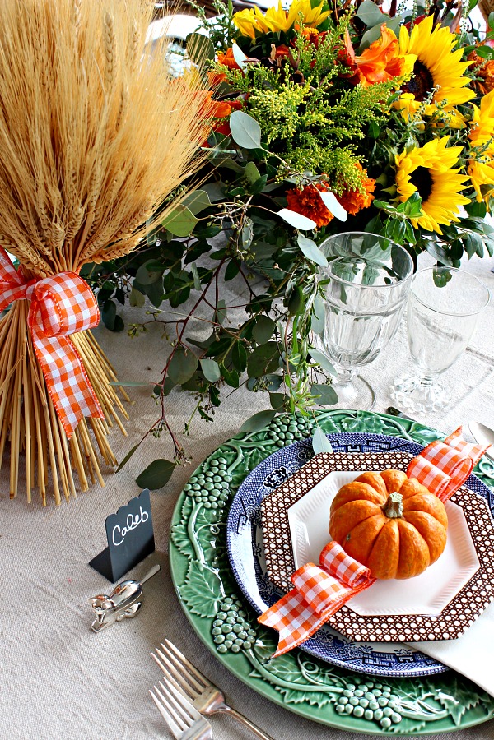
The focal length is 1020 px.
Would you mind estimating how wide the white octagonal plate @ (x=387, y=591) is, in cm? About 15.7 cm, judging by the image.
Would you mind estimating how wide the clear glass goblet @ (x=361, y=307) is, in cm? About 7.4 cm, judging by the image.
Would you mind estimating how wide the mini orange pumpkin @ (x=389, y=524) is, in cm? About 9.7 cm, judging by the image.
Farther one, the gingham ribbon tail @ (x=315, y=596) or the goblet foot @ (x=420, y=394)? Looks like the goblet foot.
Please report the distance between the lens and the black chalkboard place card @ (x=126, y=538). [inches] Looks like 33.2 in.
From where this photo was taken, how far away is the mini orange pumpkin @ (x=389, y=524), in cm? The mini orange pumpkin @ (x=389, y=524) sits about 81.8 cm away.
